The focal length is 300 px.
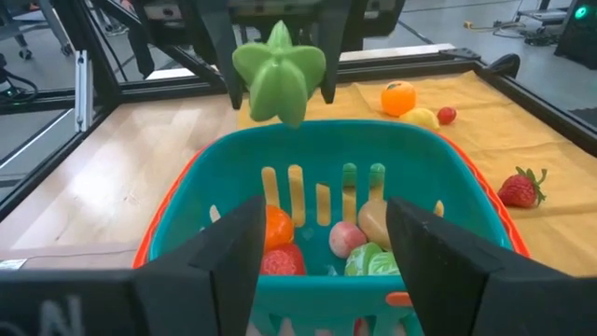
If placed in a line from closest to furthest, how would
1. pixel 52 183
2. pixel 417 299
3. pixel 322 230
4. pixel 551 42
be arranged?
pixel 417 299 → pixel 322 230 → pixel 52 183 → pixel 551 42

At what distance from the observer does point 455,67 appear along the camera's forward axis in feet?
1.921

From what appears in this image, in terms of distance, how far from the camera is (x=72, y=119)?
1.889 feet

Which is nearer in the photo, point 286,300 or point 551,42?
point 286,300

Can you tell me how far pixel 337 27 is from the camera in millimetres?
189

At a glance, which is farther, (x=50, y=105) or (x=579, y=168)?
(x=50, y=105)

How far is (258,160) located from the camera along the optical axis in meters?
0.289

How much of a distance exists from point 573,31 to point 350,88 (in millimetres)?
3233

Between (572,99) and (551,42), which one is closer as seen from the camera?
(572,99)

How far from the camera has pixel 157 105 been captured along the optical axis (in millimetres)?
586

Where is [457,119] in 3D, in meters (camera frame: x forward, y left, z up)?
(0.456, -0.240, 0.074)

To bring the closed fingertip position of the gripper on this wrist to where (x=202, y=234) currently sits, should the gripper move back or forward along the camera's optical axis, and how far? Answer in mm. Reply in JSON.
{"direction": "back", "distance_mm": 33}

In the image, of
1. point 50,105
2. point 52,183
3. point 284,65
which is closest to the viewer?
point 284,65

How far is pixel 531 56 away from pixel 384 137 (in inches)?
133.09

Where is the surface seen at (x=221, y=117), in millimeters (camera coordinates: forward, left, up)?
(525, 131, 87)

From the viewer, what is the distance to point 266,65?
0.137 metres

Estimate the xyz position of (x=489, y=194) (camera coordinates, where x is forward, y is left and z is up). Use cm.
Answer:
(20.8, -13.1, -1.8)

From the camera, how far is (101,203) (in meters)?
0.371

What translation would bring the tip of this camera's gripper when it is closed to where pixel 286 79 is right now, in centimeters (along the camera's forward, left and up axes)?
(2.7, 1.5, 5.8)

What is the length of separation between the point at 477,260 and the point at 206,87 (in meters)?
0.598

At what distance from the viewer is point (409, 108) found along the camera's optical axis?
0.467 m

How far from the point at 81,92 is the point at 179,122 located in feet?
0.626

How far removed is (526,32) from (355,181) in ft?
12.943

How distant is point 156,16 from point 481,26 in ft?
14.273

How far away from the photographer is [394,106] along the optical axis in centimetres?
46.8

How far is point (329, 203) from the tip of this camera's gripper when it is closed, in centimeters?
19.9

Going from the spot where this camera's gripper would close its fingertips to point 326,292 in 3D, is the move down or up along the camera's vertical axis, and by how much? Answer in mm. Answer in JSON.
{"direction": "down", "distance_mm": 42}
